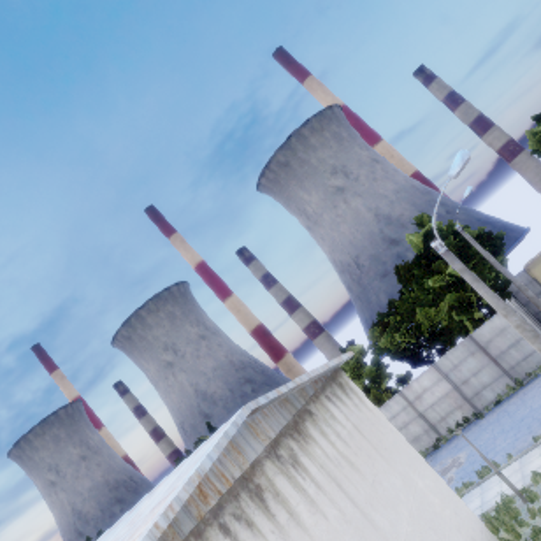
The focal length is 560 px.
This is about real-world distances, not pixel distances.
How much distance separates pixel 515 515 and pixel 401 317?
880 inches

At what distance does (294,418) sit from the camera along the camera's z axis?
593 inches

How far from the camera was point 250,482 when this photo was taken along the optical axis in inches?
460

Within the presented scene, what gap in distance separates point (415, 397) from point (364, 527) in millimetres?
23597

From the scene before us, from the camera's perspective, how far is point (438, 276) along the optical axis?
3837cm

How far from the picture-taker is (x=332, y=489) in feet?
45.6

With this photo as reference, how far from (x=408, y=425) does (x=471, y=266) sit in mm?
11629

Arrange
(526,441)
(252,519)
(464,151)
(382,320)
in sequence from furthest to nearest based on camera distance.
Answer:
(382,320), (526,441), (464,151), (252,519)

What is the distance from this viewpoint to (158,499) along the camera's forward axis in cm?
1041

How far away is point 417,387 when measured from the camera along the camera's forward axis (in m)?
36.1

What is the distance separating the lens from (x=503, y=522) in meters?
20.5

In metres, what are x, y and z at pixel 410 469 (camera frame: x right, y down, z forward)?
(4.26, 6.27, 18.17)

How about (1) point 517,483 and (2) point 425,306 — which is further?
(2) point 425,306

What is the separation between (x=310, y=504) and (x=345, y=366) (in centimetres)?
2636

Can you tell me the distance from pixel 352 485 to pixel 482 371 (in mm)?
22733

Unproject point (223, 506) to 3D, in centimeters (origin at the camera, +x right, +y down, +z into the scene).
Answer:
(-92, 447, 1053)

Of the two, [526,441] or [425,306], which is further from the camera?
[425,306]

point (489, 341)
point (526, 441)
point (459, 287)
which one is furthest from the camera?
point (459, 287)

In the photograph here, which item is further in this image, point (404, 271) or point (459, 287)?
point (404, 271)

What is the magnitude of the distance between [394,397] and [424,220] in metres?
16.8

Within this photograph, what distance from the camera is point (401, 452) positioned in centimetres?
1868

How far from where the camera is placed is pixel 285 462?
13.2 m

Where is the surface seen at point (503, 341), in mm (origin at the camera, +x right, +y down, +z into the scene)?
(13264, 4186, 34334)
